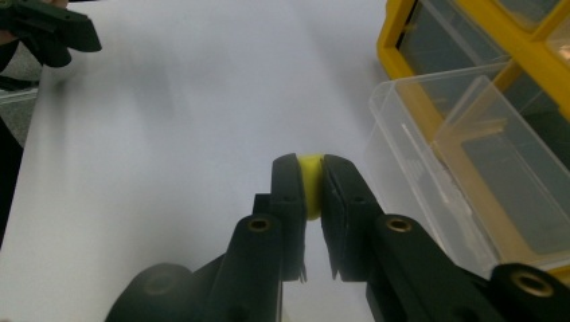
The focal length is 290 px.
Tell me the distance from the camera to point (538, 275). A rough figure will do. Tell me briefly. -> Looks like 57 millimetres.
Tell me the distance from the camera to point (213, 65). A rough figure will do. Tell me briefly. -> Looks like 326 millimetres.
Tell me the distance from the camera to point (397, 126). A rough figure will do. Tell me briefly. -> Looks like 165 millimetres.
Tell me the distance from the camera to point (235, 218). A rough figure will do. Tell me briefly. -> Looks like 235 millimetres.
